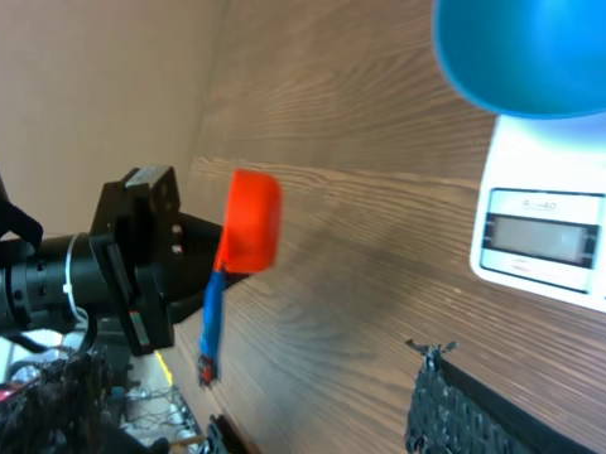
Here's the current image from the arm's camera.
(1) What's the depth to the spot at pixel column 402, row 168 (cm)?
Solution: 38.2
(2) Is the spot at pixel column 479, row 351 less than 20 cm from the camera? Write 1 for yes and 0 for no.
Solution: 0
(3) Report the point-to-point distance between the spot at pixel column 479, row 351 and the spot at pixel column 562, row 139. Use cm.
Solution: 14.8
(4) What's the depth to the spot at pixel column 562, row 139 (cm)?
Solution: 24.2
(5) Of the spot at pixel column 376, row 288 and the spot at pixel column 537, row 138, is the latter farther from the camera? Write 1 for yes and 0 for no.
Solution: 0
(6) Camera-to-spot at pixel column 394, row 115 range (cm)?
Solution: 40.2
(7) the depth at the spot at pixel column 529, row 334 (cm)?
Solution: 27.2
